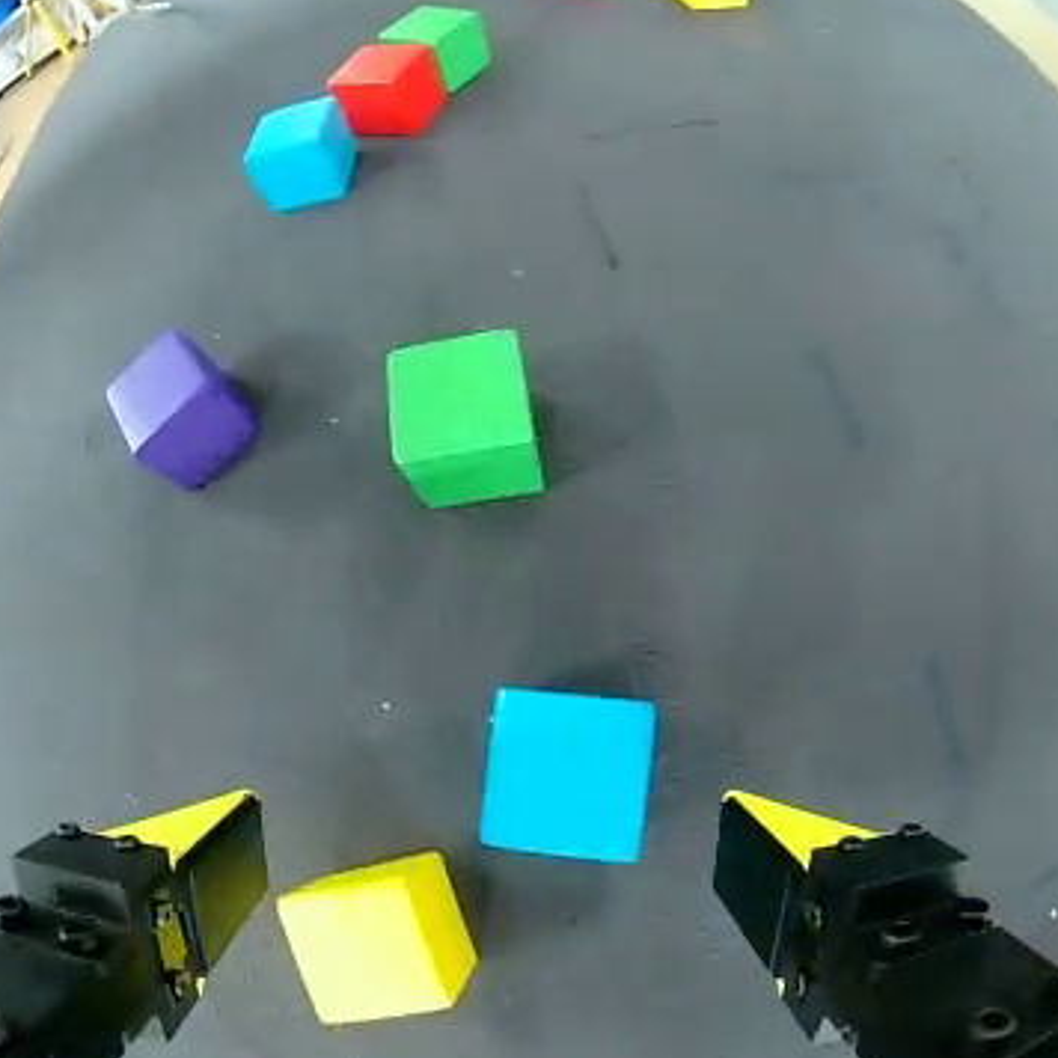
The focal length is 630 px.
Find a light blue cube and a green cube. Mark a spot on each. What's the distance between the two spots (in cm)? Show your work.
Light blue cube: pixel (569, 771), depth ~ 11.1 cm
Green cube: pixel (468, 417), depth ~ 12.9 cm
Offset in the image plane ~ 7.2 cm
Depth offset = 12.9 - 11.1 = 1.8 cm
Distance = sqrt(offset in the image plane**2 + depth offset**2) = sqrt(7.2**2 + 1.8**2) = 7.4 cm
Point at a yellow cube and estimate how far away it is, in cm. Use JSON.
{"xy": [378, 937], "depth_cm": 10.7}
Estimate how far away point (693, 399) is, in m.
0.155
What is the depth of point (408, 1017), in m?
0.129
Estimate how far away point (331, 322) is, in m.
0.177
